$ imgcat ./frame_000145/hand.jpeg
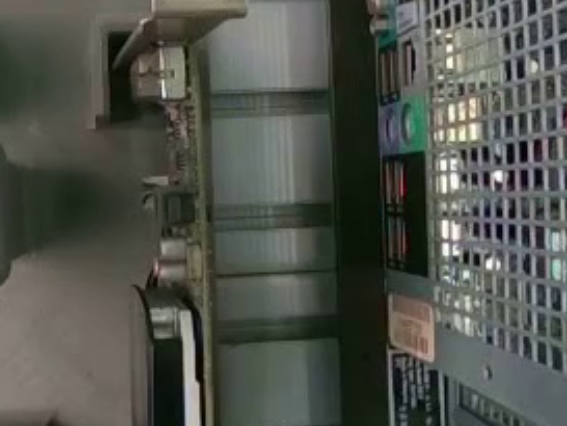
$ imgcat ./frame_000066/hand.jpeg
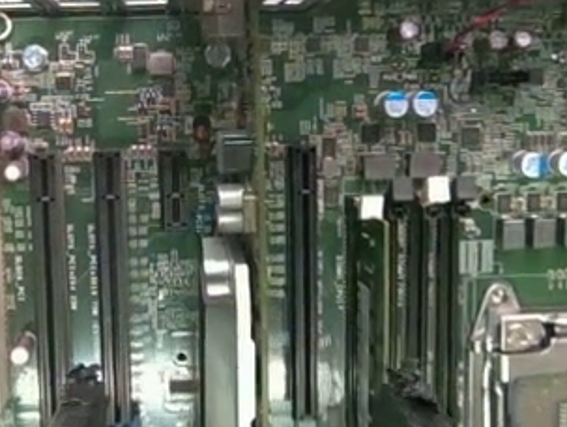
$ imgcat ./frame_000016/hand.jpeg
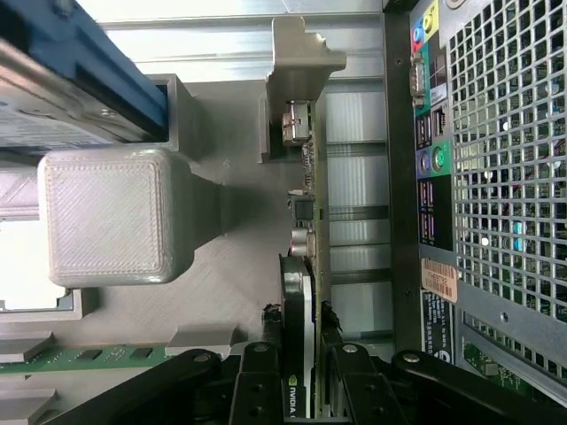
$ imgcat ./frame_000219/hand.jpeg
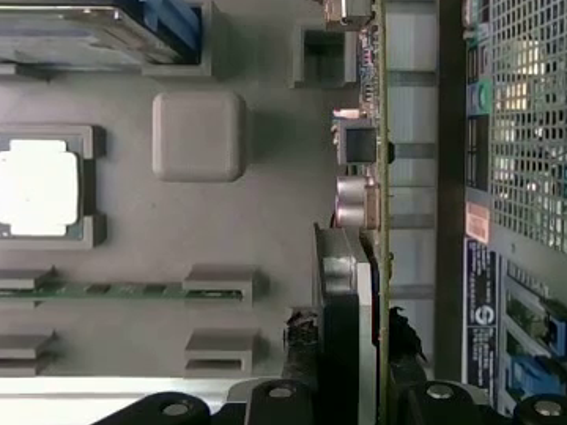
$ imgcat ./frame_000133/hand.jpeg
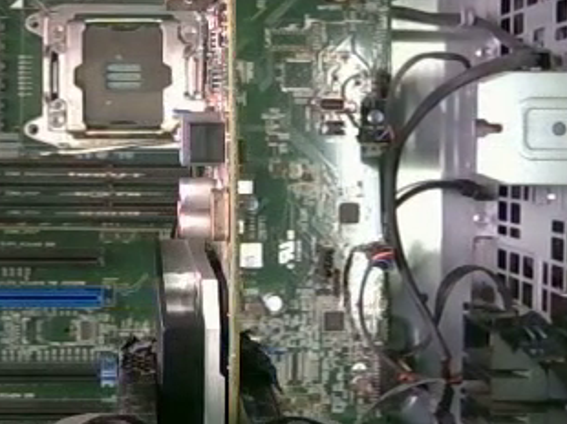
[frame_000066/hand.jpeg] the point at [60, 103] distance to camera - 9 inches.
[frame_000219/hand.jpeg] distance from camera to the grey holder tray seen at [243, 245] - 14 inches.
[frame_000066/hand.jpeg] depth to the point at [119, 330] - 9 inches.
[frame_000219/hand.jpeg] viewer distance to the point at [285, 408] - 4 inches.
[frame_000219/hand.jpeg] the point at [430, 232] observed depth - 14 inches.
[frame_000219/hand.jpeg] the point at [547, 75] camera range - 9 inches.
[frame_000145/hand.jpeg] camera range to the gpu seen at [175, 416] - 8 inches.
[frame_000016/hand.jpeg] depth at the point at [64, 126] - 5 inches.
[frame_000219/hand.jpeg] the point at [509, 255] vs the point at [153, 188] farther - The point at [153, 188].
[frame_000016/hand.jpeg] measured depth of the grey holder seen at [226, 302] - 8 inches.
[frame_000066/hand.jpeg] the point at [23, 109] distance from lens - 9 inches.
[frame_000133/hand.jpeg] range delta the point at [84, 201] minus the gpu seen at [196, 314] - 9 inches.
